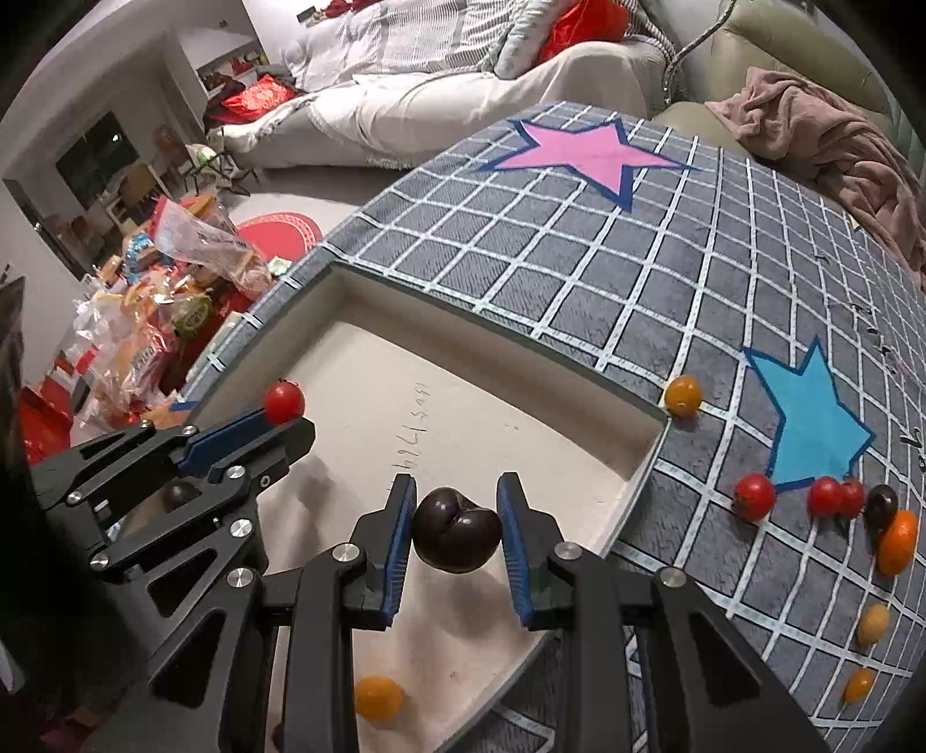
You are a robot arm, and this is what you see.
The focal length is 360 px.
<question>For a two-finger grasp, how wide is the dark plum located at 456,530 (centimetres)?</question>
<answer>2.7 centimetres.</answer>
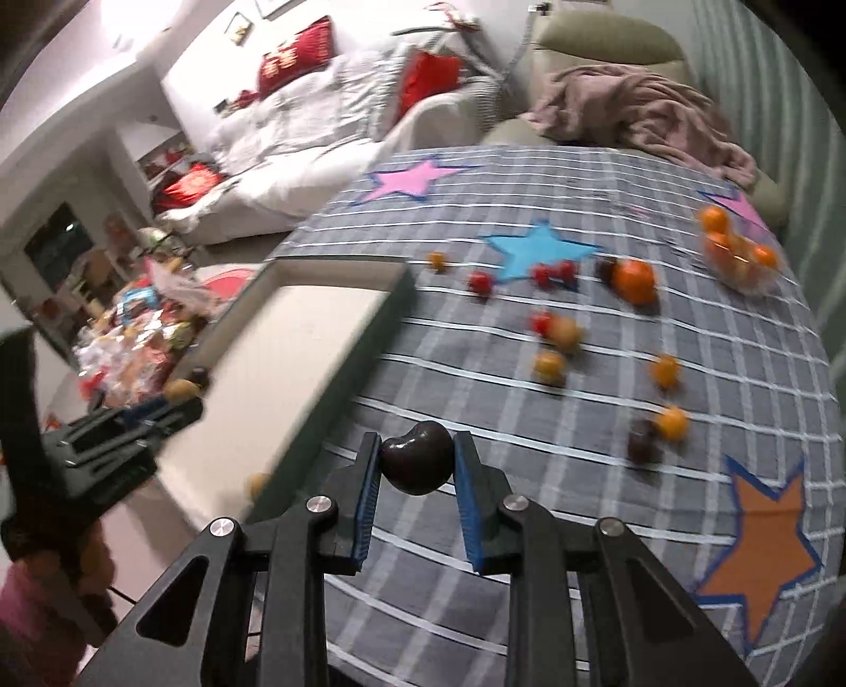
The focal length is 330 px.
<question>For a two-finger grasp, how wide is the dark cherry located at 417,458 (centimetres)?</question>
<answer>2.7 centimetres.</answer>
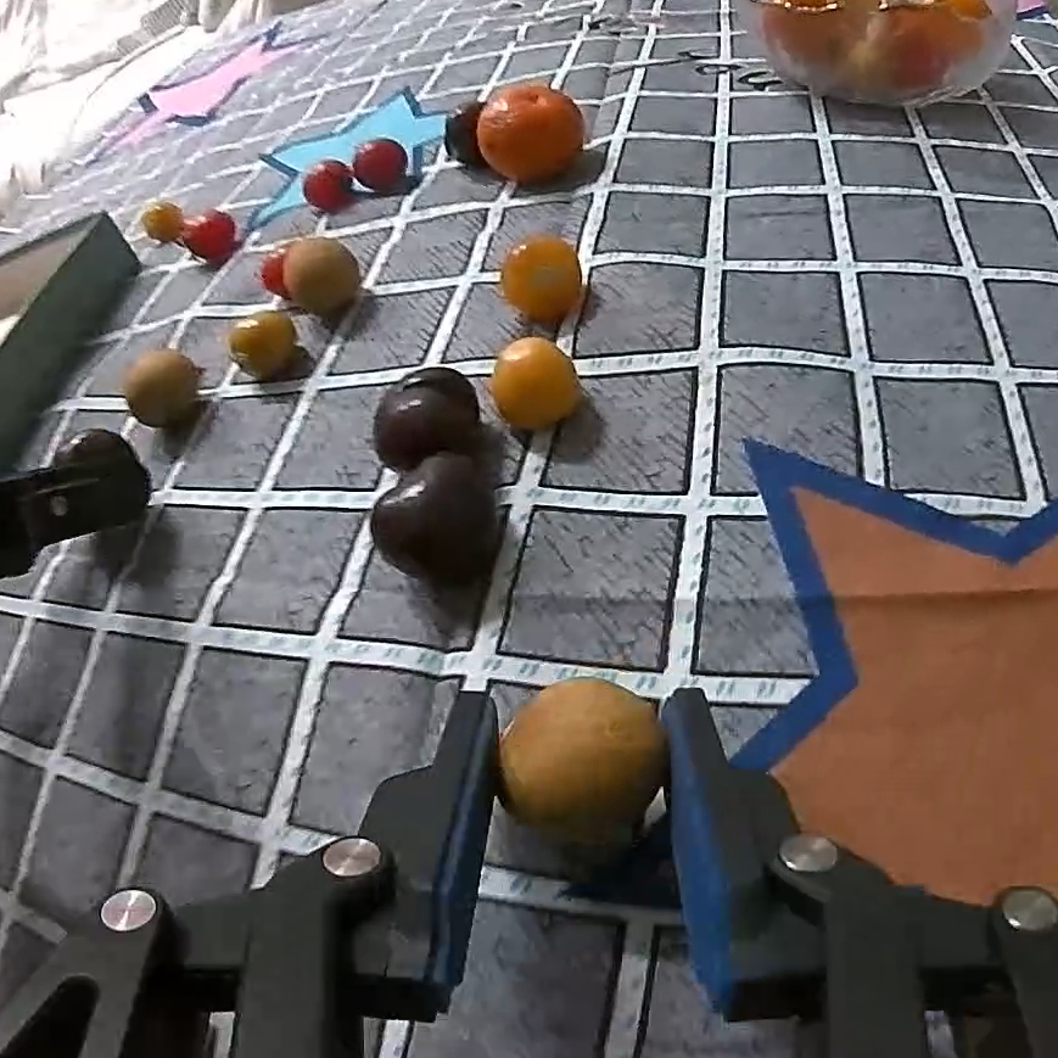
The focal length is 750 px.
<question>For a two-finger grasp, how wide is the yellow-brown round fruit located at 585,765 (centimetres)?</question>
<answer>2.5 centimetres.</answer>
